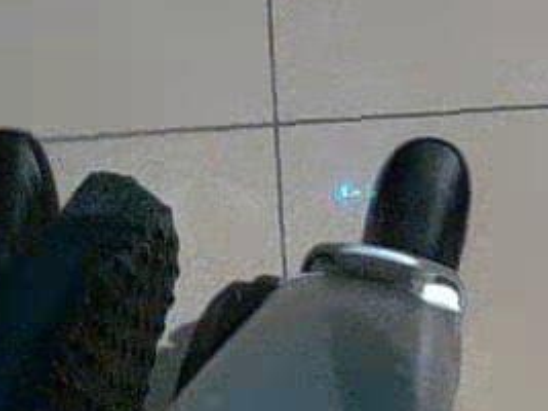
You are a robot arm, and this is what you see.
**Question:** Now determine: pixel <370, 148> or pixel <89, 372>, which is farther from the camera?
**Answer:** pixel <370, 148>

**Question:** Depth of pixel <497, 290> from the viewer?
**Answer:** approx. 61.0 cm

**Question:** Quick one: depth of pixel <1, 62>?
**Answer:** approx. 68.8 cm

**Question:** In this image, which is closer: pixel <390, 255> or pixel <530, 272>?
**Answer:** pixel <390, 255>

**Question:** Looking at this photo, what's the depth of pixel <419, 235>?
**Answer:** approx. 59.6 cm

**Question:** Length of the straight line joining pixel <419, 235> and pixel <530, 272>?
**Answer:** approx. 9.1 cm

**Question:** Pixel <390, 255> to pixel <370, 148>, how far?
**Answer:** approx. 27.7 cm

